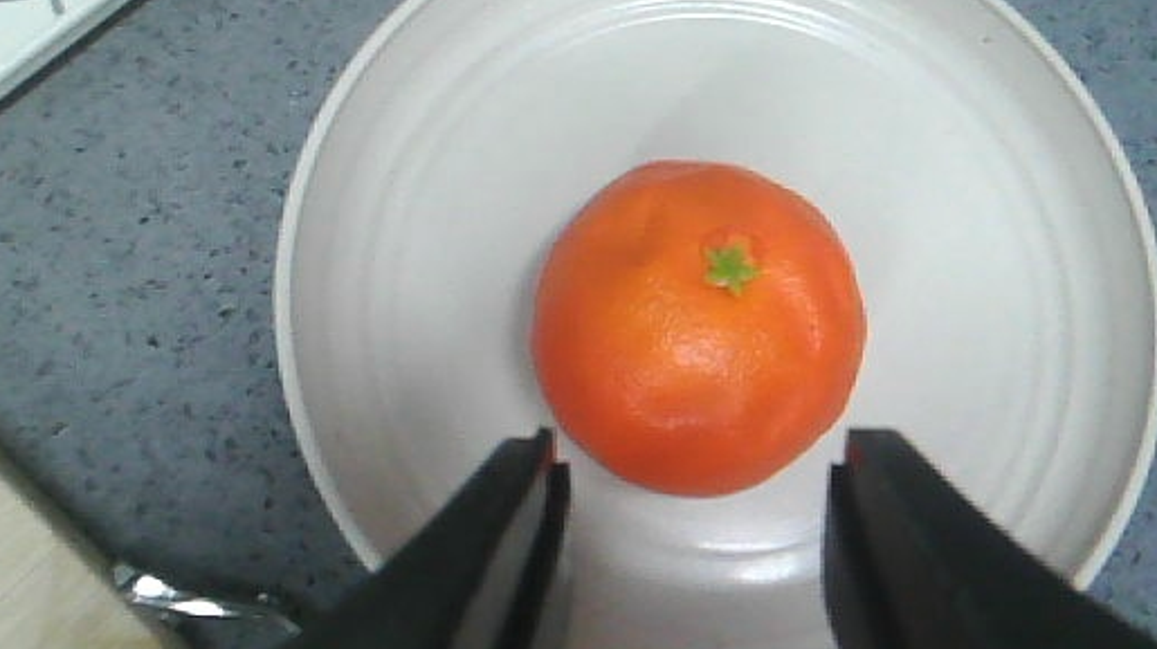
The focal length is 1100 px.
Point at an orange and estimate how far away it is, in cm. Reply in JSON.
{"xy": [695, 342], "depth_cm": 20.5}
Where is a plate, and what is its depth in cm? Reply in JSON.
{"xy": [785, 39], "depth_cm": 28.8}
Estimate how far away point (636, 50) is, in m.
0.282
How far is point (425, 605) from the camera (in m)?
0.082
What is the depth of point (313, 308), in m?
0.242
